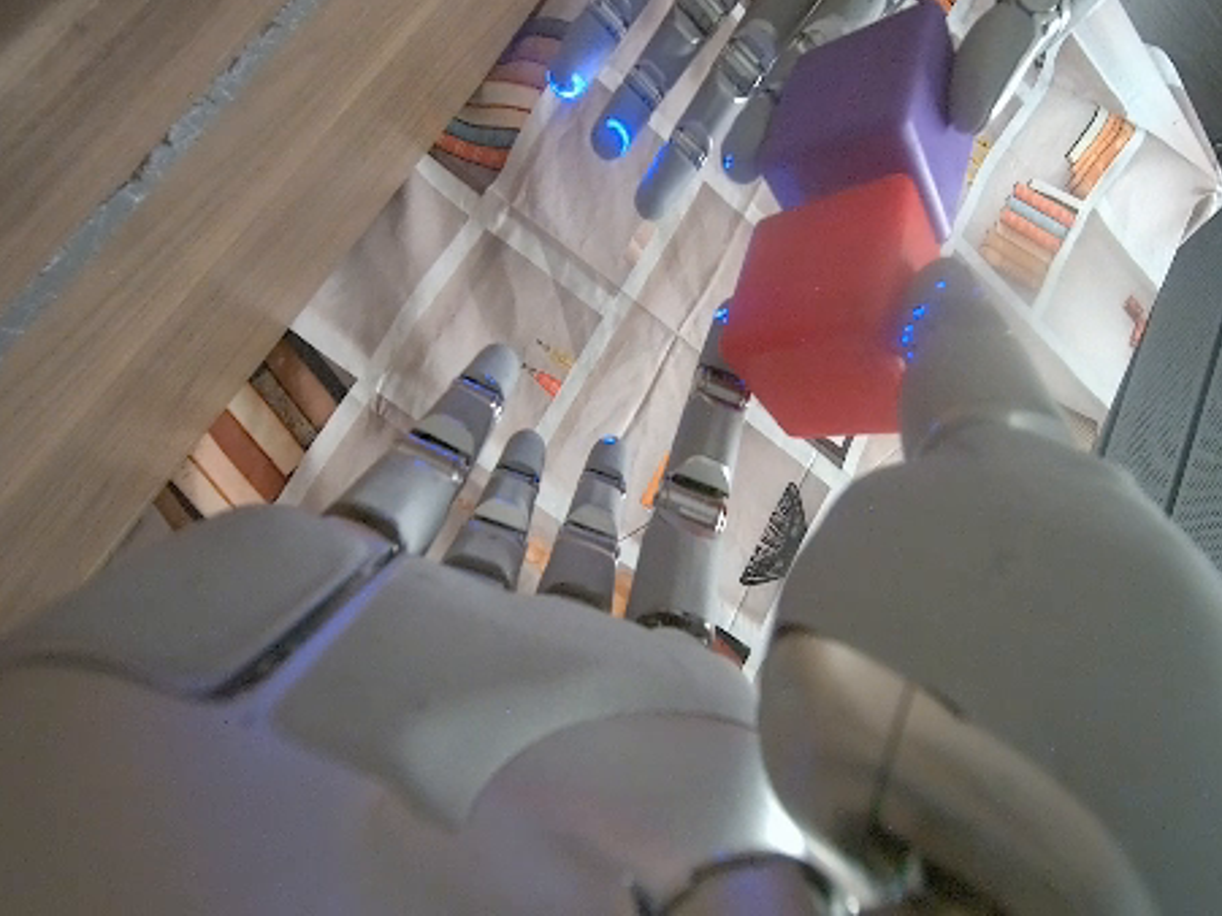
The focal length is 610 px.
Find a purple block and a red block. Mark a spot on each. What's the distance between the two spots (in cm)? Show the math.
Purple block: pixel (862, 128), depth ≈ 14.5 cm
Red block: pixel (838, 253), depth ≈ 13.0 cm
Gap in the image plane ≈ 3.4 cm
Depth gap = 14.5 − 13.0 = 1.5 cm
Straight-line distance = √(gap in the image plane² + depth gap²) = √(3.4² + 1.5²) = 3.7 cm
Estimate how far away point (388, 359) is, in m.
0.52
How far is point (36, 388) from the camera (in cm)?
26.5
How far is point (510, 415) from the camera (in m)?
0.55
